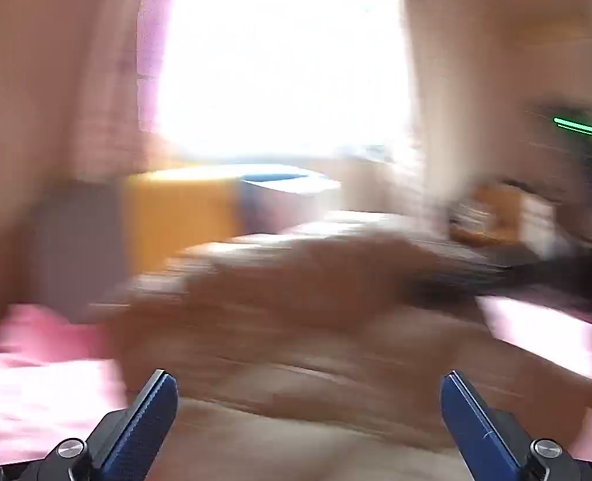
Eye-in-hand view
**How far does point column 296, row 131 lie from the point of view of this shot, in m? Round it.**
1.8m

**How far does point column 100, row 302 lie from the point of view of this shot, in m? Round it.**
1.0m

**How far does point column 164, row 155 lie from the point of view of this shot, in m? Round it.**
1.3m

**How far does point column 304, row 195 lie from the point of view of this shot, in m? Round it.**
1.3m

